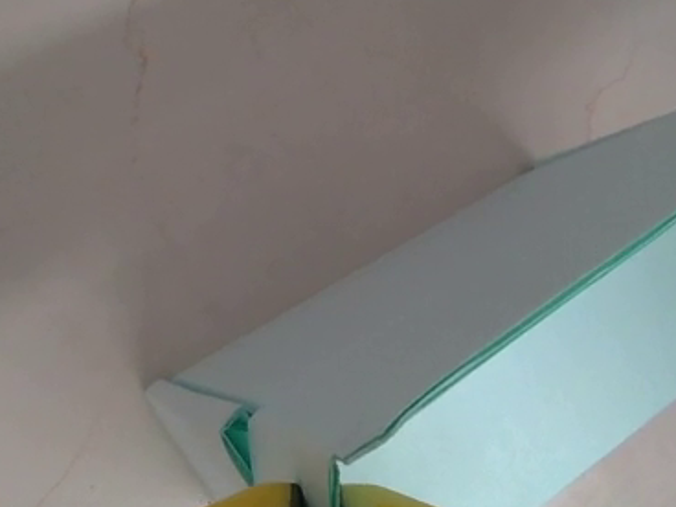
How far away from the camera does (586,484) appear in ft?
0.820

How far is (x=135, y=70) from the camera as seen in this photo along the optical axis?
8.47 inches

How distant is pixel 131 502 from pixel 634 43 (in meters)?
0.246

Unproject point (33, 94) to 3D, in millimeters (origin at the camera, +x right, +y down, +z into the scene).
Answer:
(-88, -46, 204)

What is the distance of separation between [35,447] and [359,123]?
138 mm

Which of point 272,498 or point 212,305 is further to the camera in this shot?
point 212,305

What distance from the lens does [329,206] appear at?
0.231m

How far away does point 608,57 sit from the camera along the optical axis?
0.280 m

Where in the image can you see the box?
[564, 289]

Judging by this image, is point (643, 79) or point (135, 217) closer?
point (135, 217)

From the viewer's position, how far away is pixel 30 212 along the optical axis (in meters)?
0.199

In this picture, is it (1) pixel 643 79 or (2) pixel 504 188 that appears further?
(1) pixel 643 79

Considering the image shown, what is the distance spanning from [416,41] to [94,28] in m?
0.107

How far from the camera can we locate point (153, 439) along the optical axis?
0.203 metres

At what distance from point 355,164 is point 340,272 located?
0.036 m

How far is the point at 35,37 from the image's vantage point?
0.677 ft

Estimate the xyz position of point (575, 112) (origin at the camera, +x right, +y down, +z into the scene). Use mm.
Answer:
(88, -52, 271)

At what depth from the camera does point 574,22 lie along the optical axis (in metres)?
0.276
